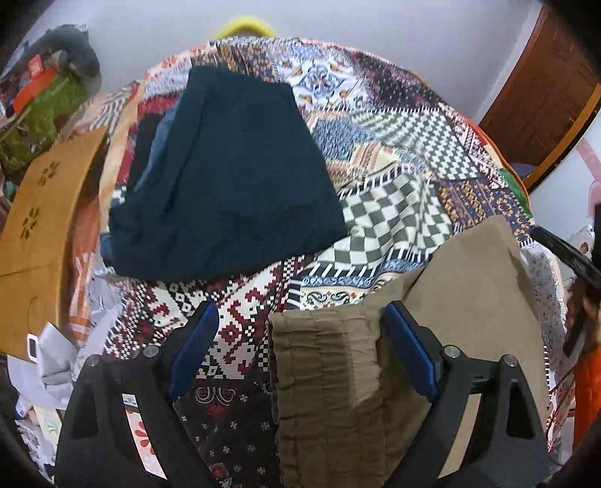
Question: What distance separates the gathered waistband seen at 323,383 from the camera? In cm, please. Digits only.
Answer: 9.2

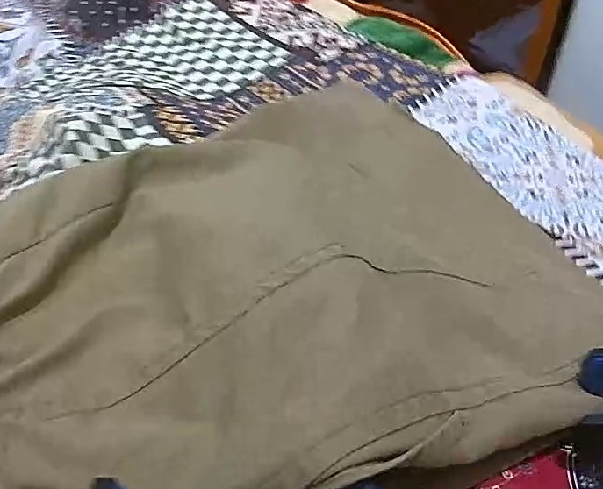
Question: What distance separates point 325,417 from the camera? In cm, please. Digits only.
Answer: 14.1

